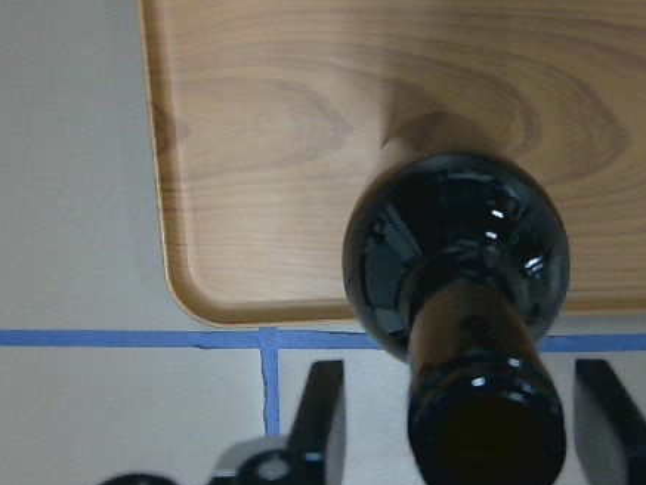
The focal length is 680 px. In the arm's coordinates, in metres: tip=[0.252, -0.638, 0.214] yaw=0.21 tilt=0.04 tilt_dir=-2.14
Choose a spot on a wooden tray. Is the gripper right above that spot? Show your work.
Wooden tray: at (373, 46)
Spot straight below the gripper: (457, 397)
Gap right in the picture ≈ -0.034 m
Gap up in the picture ≈ 0.085 m
Picture right, in the arm's axes = (cos(yaw), sin(yaw)) = (cos(0.21), sin(0.21)) = (0.978, 0.208)
Picture up, in the arm's axes = (-sin(yaw), cos(yaw)) = (-0.208, 0.978)
Move = gap right × picture right + gap up × picture up = -0.034 × (0.978, 0.208) + 0.085 × (-0.208, 0.978) = (-0.051, 0.076) m
Goal = tip + move = (0.252, -0.638) + (-0.051, 0.076) = (0.201, -0.562) m
Length of the move = √((-0.051)² + 0.076²) = 0.092 m
Lined up (within 0.02 m)? 0.092 ≥ 0.02, so no
